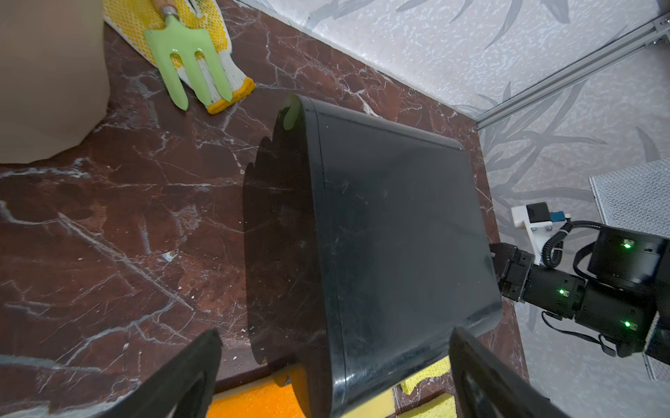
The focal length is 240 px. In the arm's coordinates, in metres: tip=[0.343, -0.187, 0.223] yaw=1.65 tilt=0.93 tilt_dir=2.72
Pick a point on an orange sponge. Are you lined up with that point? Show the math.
Orange sponge: at (253, 402)
Where the gripper would land if it went straight down: (231, 307)
Gap right in the picture: about 0.027 m
Gap up in the picture: about -0.083 m
Picture right, in the arm's axes = (cos(yaw), sin(yaw)) = (cos(1.65), sin(1.65)) = (-0.079, 0.997)
Picture up, in the arm's axes = (-sin(yaw), cos(yaw)) = (-0.997, -0.079)
Move = gap right * picture right + gap up * picture up = 0.027 * (-0.079, 0.997) + (-0.083) * (-0.997, -0.079) = (0.081, 0.033) m
Goal = tip + move = (0.343, -0.187) + (0.081, 0.033) = (0.424, -0.154) m
Length of the move = sqrt(0.081^2 + 0.033^2) = 0.087 m
Lined up (within 0.02 m)? 0.087 >= 0.02, so no
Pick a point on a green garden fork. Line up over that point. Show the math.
Green garden fork: at (188, 61)
Where the gripper would land if it went straight down: (231, 307)
Gap right in the picture: about -0.086 m
Gap up in the picture: about 0.265 m
Picture right, in the arm's axes = (cos(yaw), sin(yaw)) = (cos(1.65), sin(1.65)) = (-0.079, 0.997)
Picture up, in the arm's axes = (-sin(yaw), cos(yaw)) = (-0.997, -0.079)
Move = gap right * picture right + gap up * picture up = -0.086 * (-0.079, 0.997) + 0.265 * (-0.997, -0.079) = (-0.257, -0.107) m
Goal = tip + move = (0.343, -0.187) + (-0.257, -0.107) = (0.086, -0.294) m
Length of the move = sqrt((-0.257)^2 + (-0.107)^2) = 0.278 m
Lined up before moving (within 0.02 m)? 0.278 >= 0.02, so no
